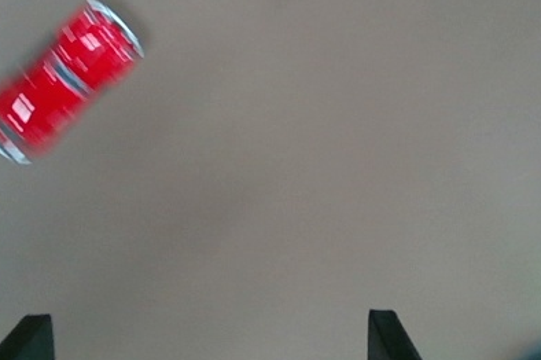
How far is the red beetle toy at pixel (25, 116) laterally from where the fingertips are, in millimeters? Left by 128 millimeters
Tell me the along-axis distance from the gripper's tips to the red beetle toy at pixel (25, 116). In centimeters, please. 17.1 centimeters
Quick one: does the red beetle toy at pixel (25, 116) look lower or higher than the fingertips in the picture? Higher
